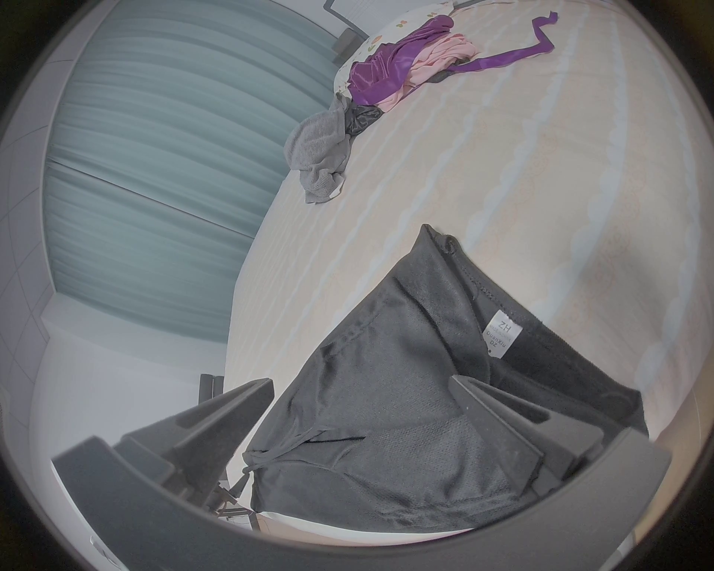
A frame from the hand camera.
The camera's distance to the spot at (383, 228) comes out to 22 cm.
Of the spot at (376, 431) and the spot at (511, 255), the more distant from the viewpoint is the spot at (376, 431).
The spot at (331, 347) and the spot at (342, 278) are 9 cm apart.
From the lens, the spot at (342, 278) is about 26 cm away.
Between the spot at (209, 236) and the spot at (426, 381), the distance is 185 cm.
